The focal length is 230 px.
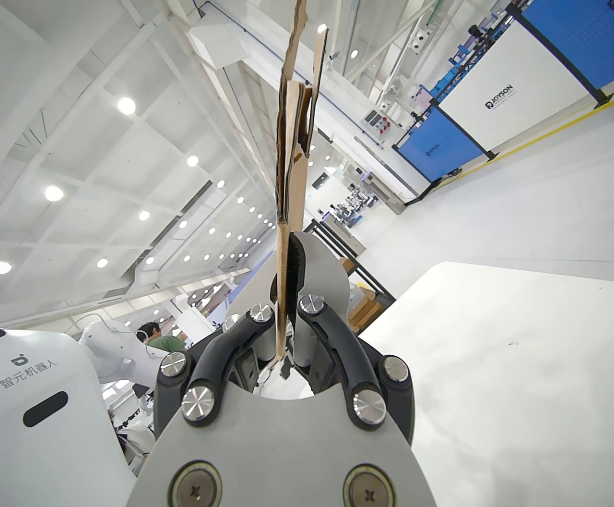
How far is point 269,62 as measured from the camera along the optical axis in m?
2.95

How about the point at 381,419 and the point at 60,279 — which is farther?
the point at 60,279

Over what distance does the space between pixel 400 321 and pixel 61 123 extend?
393.5 centimetres

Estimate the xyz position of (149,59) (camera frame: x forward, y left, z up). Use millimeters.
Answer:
(2869, 1946, 2411)

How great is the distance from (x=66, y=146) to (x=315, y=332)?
4.05 metres

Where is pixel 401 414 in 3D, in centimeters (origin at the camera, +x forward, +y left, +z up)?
(6.0, -2.8, -4.7)

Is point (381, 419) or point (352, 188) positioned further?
point (352, 188)

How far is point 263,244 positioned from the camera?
20.034 ft

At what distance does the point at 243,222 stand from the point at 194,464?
6.26m

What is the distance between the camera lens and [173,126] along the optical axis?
3675 millimetres

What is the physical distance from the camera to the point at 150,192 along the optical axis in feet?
13.36

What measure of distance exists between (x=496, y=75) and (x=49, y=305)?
7.06 meters

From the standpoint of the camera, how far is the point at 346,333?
77mm

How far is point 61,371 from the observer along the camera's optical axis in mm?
331

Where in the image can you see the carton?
(292, 144)

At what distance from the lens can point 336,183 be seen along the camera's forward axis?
17.672 ft

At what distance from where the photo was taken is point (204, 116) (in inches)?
157.91

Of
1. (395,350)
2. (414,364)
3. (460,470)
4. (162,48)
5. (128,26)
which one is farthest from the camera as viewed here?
(162,48)
